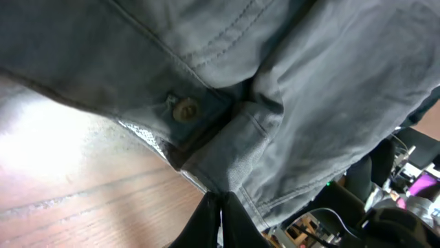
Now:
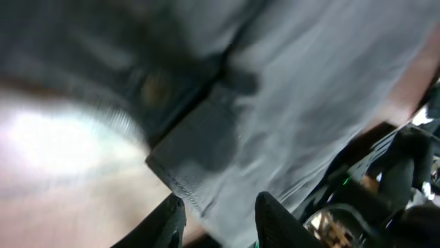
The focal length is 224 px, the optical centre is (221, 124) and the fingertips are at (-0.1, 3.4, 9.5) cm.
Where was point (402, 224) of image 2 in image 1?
[376, 224]
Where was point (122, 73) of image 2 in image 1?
[160, 98]
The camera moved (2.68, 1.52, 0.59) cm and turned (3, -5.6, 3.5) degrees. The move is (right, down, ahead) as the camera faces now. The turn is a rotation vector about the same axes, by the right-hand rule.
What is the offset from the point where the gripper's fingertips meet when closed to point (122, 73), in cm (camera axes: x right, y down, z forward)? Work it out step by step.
Match in image 1: (160, 98)
Lens distortion: small
With the camera's turn undone = (160, 98) rotated by (-3, 5.6, -3.5) degrees = (182, 113)
Disparity in x = 182 − 122 = 60 px
Pixels from centre = 182 − 221 = -39 px
Depth = (focal length × move right − pixels from centre × move ahead) ÷ disparity = (224 × 2.68 − (-39) × 0.59) ÷ 60 = (600.32 − (-23.01)) ÷ 60 = 623.33 ÷ 60 = 10.4 cm
Right of the camera = (x − centre x) × depth ÷ focal length = (122 − 221) × 10.4 ÷ 224 = -4.6 cm
Down from the camera = (y − centre y) × depth ÷ focal length = (73 − 124) × 10.4 ÷ 224 = -2.4 cm
Offset = (right, down, depth) − fingertips = (-4.6, -2.4, 10.4) − (-0.1, 3.4, 9.5) = (-4.5, -5.8, 0.9) cm
Between the fingers? no
